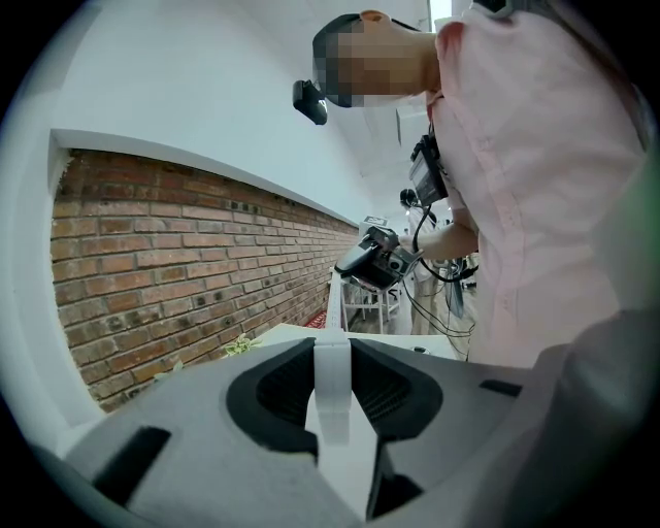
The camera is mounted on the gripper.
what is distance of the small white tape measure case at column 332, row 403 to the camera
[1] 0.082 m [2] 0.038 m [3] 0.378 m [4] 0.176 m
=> 1
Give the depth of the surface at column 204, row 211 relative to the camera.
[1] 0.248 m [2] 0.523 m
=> 2
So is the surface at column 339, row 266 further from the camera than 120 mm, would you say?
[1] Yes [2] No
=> 1
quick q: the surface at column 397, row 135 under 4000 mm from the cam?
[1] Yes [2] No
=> 1
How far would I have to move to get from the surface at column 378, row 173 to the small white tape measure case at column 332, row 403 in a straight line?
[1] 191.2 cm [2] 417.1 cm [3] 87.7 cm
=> 2
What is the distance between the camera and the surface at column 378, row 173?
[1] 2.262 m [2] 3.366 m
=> 2
